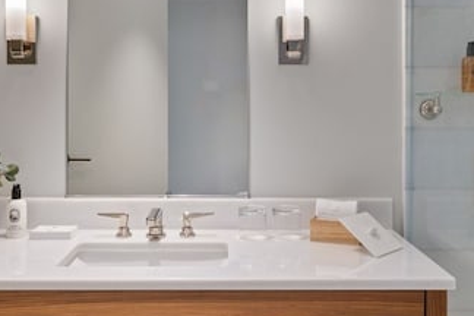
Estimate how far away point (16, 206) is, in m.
1.981
